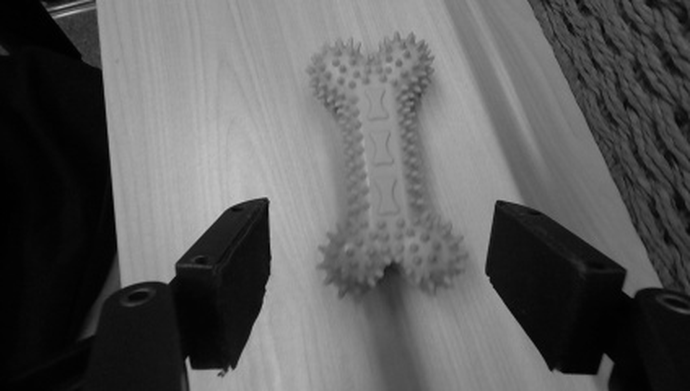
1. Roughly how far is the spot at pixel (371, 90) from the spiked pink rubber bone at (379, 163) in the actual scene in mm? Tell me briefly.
Straight line: 35 mm.
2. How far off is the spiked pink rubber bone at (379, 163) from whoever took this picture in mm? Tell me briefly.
Around 146 mm.
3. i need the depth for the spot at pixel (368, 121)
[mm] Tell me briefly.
Close to 152 mm.
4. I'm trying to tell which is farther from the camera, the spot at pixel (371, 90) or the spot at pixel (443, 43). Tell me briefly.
It would be the spot at pixel (443, 43).
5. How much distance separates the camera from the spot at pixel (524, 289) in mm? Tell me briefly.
Close to 83 mm.
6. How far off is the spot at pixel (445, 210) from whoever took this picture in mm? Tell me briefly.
Maybe 168 mm.
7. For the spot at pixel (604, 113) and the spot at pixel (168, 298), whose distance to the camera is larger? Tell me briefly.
That's the spot at pixel (604, 113).
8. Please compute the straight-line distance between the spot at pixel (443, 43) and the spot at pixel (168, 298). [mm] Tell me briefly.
Roughly 185 mm.
